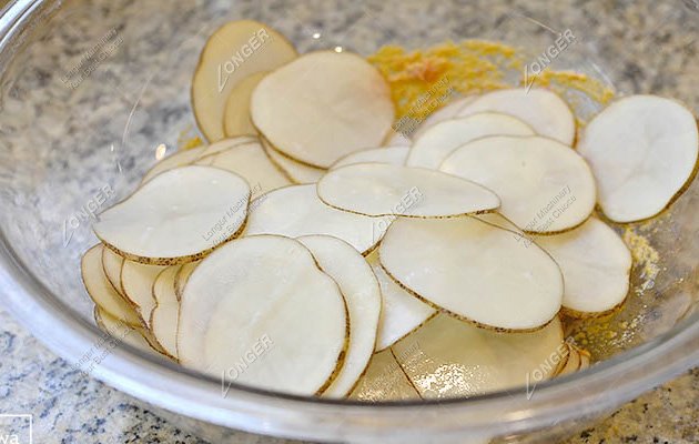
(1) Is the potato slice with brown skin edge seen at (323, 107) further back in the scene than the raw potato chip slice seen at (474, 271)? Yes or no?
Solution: yes
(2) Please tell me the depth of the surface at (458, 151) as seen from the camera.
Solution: approximately 51.4 cm
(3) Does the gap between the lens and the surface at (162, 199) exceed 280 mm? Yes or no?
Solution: yes
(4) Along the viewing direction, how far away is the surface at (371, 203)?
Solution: approximately 47.8 cm
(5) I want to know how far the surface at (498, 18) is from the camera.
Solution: approximately 59.6 cm
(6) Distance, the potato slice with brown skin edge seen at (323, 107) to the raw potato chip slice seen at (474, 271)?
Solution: approximately 13.7 cm
